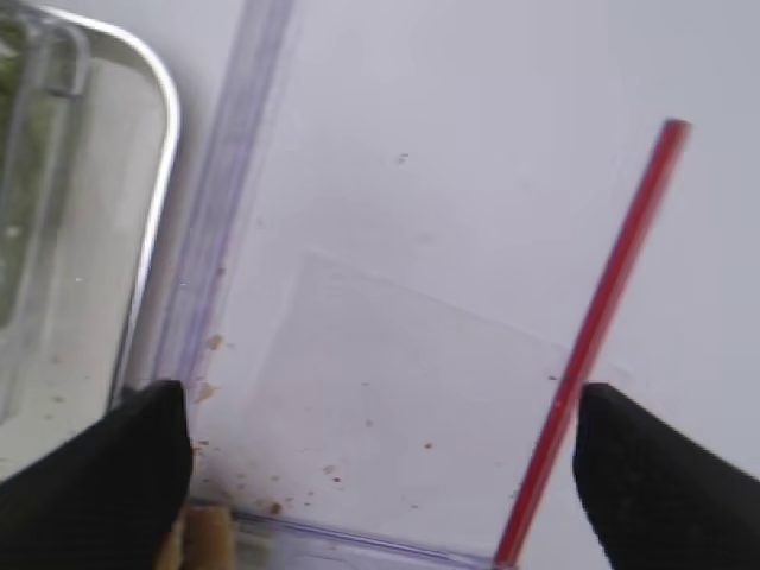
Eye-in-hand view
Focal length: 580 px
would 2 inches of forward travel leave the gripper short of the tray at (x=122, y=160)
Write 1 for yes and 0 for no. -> 1
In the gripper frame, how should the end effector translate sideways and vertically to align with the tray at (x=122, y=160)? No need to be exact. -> In the tool frame, pointing the fingers straight at the tray at (x=122, y=160) calls for a shift of 10 centimetres to the left and 3 centimetres up.
